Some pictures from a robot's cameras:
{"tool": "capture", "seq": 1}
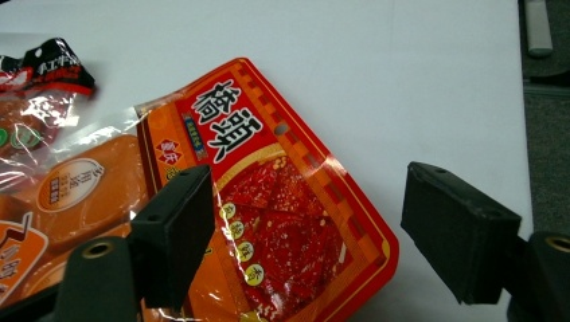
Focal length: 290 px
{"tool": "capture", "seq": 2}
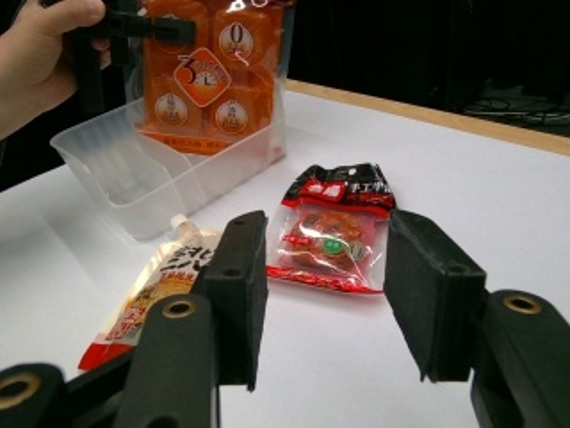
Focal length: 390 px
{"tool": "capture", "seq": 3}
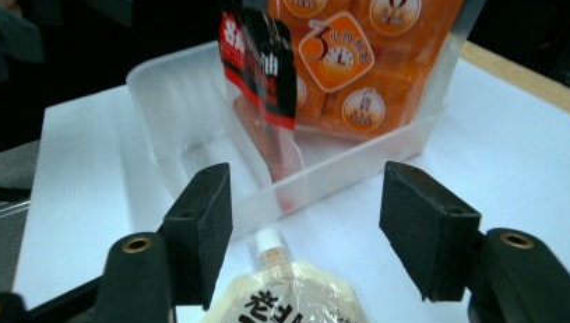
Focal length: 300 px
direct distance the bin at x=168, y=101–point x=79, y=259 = 14.7 cm
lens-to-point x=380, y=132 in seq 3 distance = 26.1 cm
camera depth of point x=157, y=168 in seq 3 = 17.2 cm
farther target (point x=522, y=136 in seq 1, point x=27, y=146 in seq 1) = Point x=27, y=146 in seq 1
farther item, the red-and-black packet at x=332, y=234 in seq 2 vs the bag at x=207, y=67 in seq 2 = The bag
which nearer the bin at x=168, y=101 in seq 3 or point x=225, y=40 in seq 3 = Point x=225, y=40 in seq 3
